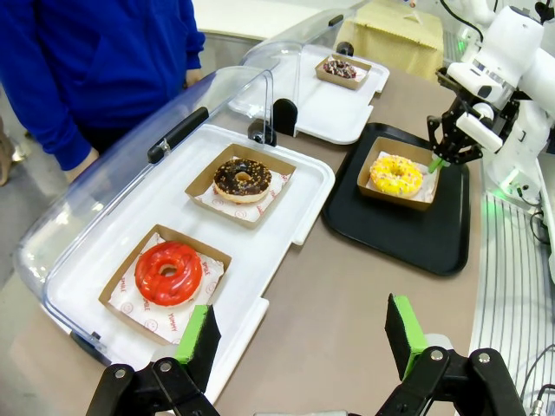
Q1. I'm about to grab the chocolate sprinkle donut at 241,177. How wide is it?
A: 4 centimetres
B: 43 centimetres
C: 9 centimetres
D: 20 centimetres
A1. C: 9 centimetres

Q2. Please give distance of the chocolate sprinkle donut at 241,177 from the yellow-iced donut at 395,175.
A: 27 centimetres
B: 43 centimetres
C: 68 centimetres
A2. A: 27 centimetres

Q3. hey which is further back, the red donut at 162,289 or the chocolate sprinkle donut at 241,177
A: the red donut
B: the chocolate sprinkle donut
A3. B: the chocolate sprinkle donut

Q4. depth from camera for the yellow-iced donut at 395,175
A: 27 centimetres
B: 106 centimetres
C: 53 centimetres
A4. C: 53 centimetres

